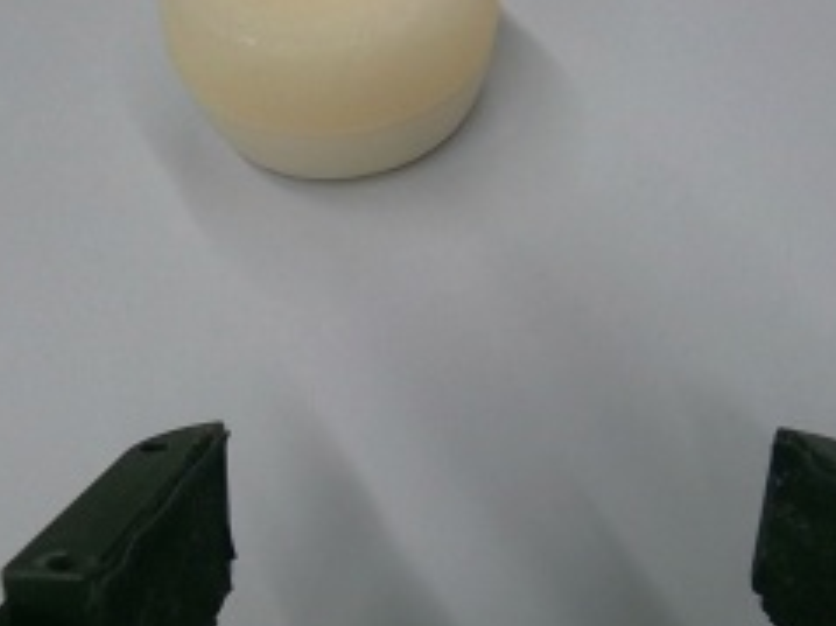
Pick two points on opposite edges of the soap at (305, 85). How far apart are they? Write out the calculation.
Real span ≈ 5.7 cm
Endpoints: (187, 85), (480, 85)
Apparent span = 480 − 187 = 293 px
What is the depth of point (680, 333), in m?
0.143
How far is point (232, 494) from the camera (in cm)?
13.9
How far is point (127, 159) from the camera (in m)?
0.169
